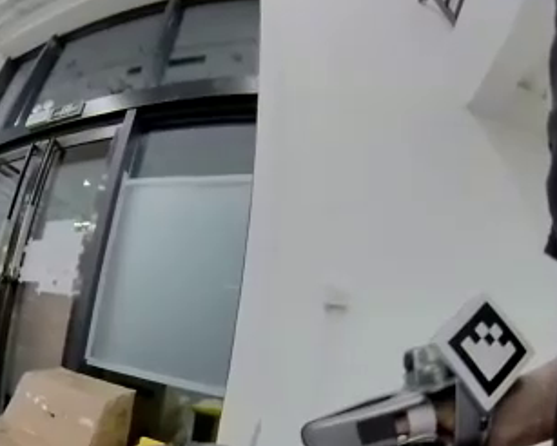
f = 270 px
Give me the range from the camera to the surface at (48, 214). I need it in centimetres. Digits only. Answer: 157.4
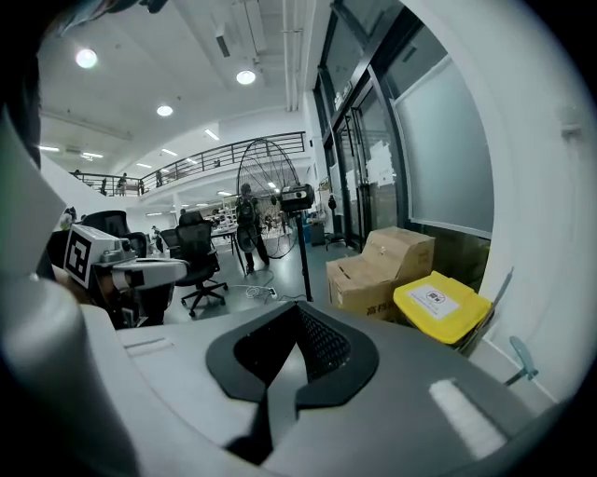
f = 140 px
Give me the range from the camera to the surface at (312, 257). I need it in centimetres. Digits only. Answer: 265.3
